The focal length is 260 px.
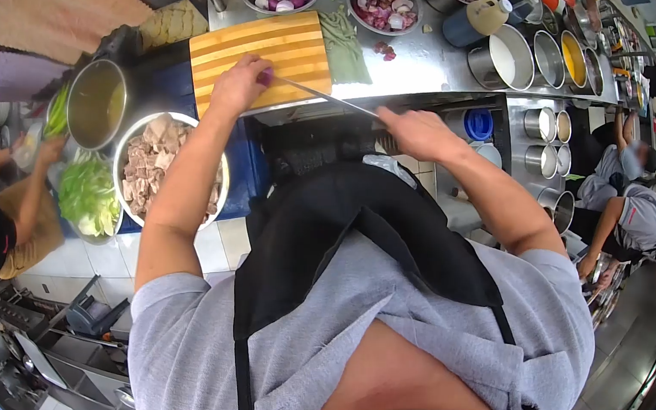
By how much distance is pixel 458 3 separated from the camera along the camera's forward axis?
1.477 ft

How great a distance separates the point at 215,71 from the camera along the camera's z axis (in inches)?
19.05

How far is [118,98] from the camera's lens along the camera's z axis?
0.64 meters

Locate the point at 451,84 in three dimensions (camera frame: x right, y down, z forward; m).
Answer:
(0.324, -0.303, 0.575)

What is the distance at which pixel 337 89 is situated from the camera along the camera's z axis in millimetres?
535

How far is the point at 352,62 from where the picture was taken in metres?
0.53

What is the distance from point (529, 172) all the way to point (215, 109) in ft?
3.45

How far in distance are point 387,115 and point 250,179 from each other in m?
0.55

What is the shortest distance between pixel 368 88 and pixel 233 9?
0.38 meters

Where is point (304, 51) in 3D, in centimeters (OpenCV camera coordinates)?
(-4.7, -32.4, 49.0)

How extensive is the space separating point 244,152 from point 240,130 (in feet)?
0.25

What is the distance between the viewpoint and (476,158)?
343mm

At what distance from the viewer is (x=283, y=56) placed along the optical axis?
0.49 metres

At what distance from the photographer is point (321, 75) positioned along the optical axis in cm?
50.9

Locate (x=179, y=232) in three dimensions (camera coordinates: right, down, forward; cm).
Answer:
(-17.9, 3.5, 28.3)

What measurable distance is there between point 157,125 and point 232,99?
332 mm

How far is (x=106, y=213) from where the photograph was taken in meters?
0.69
